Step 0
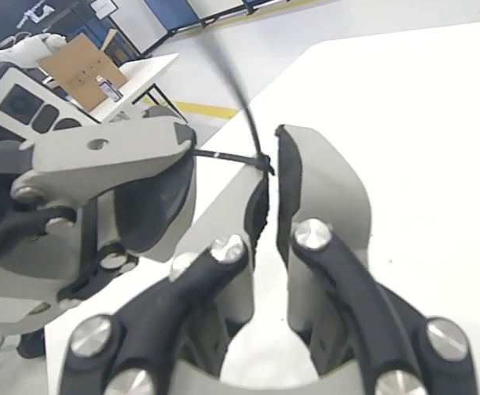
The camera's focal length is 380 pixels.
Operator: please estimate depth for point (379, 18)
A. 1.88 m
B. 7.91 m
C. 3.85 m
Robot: A
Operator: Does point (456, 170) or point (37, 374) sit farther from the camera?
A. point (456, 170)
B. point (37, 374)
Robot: B
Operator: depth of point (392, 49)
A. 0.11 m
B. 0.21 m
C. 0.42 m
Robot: C
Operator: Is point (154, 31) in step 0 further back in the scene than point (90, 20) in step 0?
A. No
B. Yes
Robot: B
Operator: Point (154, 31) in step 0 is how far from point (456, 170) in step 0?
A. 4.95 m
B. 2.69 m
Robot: A
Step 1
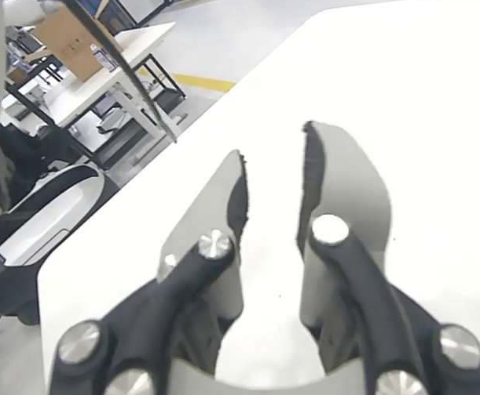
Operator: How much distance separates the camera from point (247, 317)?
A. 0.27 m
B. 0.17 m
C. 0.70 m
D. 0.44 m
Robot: A
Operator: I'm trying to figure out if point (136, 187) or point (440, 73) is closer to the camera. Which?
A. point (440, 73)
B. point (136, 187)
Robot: A
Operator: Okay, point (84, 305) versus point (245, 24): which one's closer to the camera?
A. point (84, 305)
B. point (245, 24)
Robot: A
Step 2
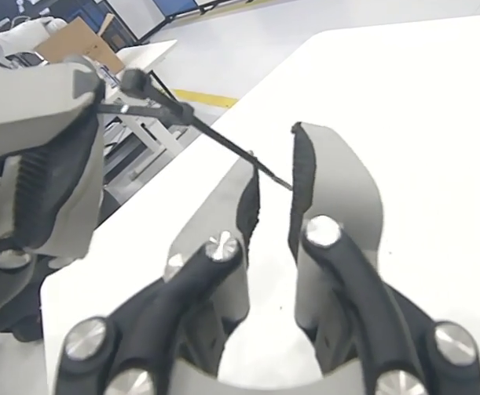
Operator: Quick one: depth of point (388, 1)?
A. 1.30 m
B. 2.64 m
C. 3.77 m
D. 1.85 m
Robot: D
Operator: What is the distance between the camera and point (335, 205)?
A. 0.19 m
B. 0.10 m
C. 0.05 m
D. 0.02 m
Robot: B
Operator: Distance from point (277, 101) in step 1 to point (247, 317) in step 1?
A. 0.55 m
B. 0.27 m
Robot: B
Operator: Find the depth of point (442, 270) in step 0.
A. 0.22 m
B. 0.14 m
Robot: A
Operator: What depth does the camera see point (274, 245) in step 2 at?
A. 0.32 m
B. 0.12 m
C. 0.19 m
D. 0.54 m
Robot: A
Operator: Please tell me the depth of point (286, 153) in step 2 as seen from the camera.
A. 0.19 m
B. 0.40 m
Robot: B
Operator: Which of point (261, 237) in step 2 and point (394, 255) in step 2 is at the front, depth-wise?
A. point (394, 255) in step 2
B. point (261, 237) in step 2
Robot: A
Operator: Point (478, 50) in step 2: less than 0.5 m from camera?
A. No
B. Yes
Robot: B
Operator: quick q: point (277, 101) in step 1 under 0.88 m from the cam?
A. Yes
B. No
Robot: A
